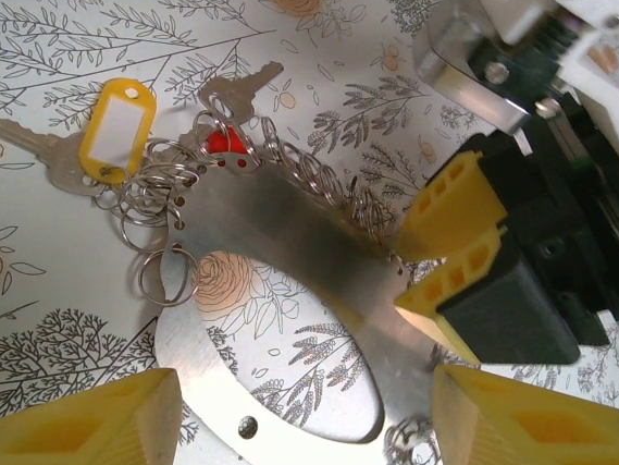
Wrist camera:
- distance the point at (462,157) and the yellow tag near (115,132)
I need it in cm. No need to be exact.
= 15
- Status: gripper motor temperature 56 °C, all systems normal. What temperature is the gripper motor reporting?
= The gripper motor is reporting 56 °C.
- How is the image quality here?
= Slightly soft and grainy, but clear enough.
- Quick one: the point at (354,19) or the yellow tag near (115,132), which is farther out from the camera?
= point at (354,19)
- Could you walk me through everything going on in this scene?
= A flat metal plate with a large oval opening lies on a surface printed with flowers and branches, and many metal rings are looped through holes along its edge. Keys, a yellow tag and something red sit near its upper end. A black and yellow gripper reaches in from the right, and more yellow parts show at the bottom corners.
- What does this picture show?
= It shows a robotic gripper beside a metal plate strung with rings, keys and a yellow tag on a botanical-patterned surface.
